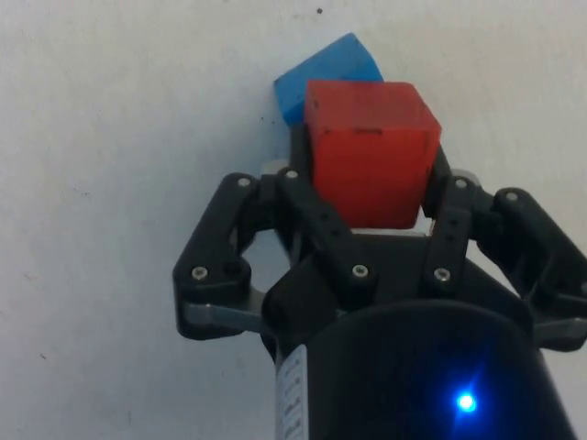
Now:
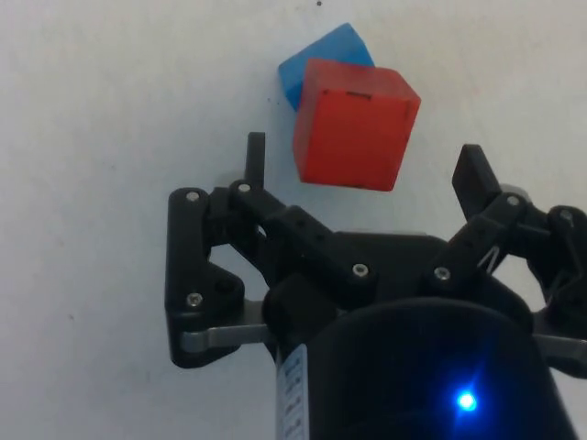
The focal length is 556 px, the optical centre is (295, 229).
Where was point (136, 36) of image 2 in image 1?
[111, 47]
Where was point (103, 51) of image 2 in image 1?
[73, 64]
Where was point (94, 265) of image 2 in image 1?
[69, 298]
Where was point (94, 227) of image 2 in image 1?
[68, 258]
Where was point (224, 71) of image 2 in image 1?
[212, 86]
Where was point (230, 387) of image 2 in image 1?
[220, 422]
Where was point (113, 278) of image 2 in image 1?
[89, 311]
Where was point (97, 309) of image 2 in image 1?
[73, 344]
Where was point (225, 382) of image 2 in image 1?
[214, 417]
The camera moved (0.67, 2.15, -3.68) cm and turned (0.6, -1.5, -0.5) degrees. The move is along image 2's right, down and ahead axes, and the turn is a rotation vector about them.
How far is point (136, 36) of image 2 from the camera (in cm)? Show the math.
Match in image 1: (111, 47)
Lens distortion: small
Without the rotation = (111, 47) rotated by (-0.6, 1.5, 0.5) degrees = (129, 53)
Shift in y = 53 - 36 = 17 px
Pixels from centre = 53 - 229 = -176 px
Depth = (focal length * move down - pixels from centre * move ahead) / shift = (556 * 2.15 - (-176) * (-3.68)) / 17 = (1195.4 - 647.68) / 17 = 547.72 / 17 = 32.2 cm
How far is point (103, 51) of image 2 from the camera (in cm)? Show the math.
Match in image 1: (73, 64)
Lens distortion: small
Without the rotation = (73, 64) rotated by (-0.6, 1.5, 0.5) degrees = (92, 70)
Shift in y = 70 - 51 = 19 px
Pixels from centre = 70 - 229 = -159 px
Depth = (focal length * move down - pixels from centre * move ahead) / shift = (556 * 2.15 - (-159) * (-3.68)) / 19 = (1195.4 - 585.12) / 19 = 610.28 / 19 = 32.1 cm
